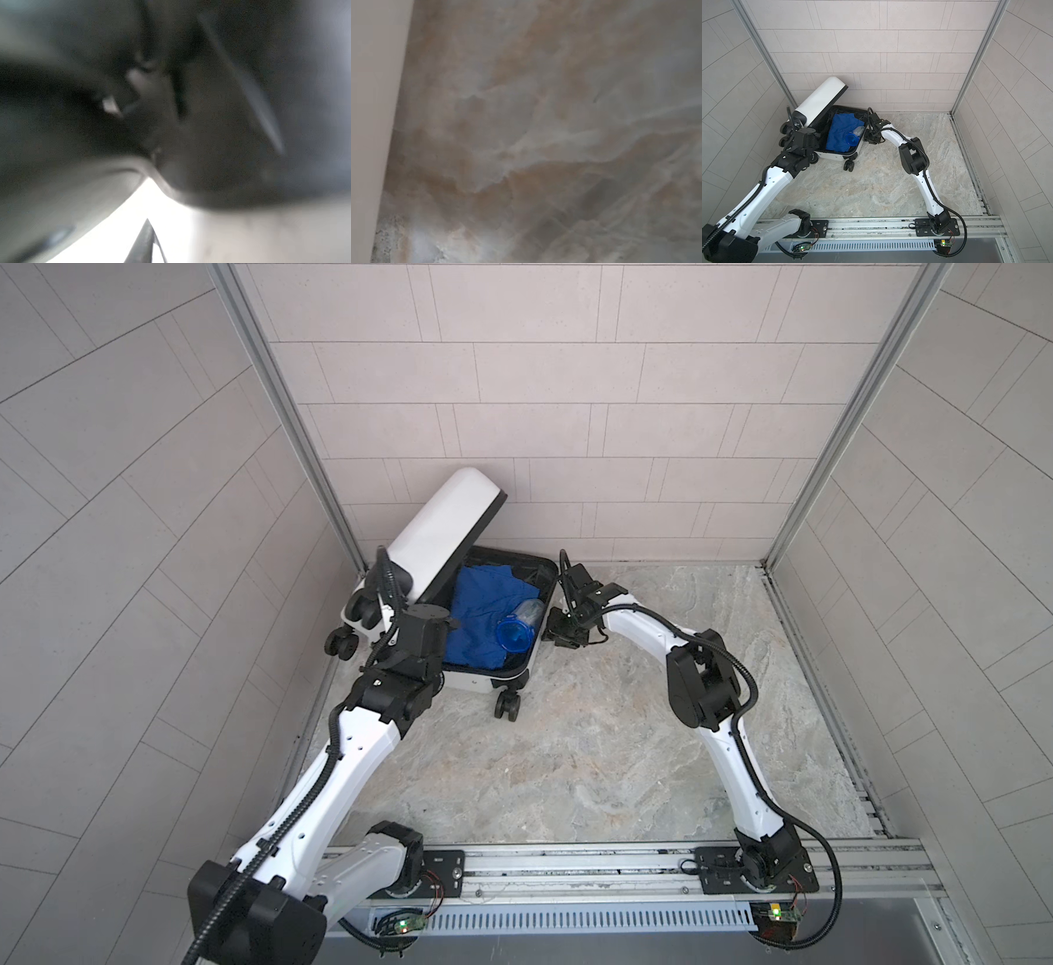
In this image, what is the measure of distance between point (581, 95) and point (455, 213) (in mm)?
49

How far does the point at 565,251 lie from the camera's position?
4.00 inches

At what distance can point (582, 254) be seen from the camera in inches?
3.96

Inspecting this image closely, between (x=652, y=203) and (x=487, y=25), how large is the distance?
61 mm

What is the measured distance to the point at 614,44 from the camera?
0.309 ft

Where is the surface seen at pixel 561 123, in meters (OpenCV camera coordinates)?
(0.008, -0.001, 0.098)

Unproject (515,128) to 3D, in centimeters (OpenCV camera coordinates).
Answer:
(-0.4, 0.0, 10.1)

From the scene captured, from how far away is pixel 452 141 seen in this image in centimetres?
10.5

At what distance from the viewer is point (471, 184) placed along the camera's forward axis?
105 millimetres

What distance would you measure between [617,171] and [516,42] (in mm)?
41

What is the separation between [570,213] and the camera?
0.329 ft

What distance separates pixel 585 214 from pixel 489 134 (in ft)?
0.110

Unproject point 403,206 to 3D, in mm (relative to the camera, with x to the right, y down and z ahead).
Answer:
(-42, 25, 111)

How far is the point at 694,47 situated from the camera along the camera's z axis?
0.302ft

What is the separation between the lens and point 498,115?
10.1cm

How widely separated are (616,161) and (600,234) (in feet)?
0.062

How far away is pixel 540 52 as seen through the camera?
0.319 feet

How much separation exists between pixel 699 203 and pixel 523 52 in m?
0.054
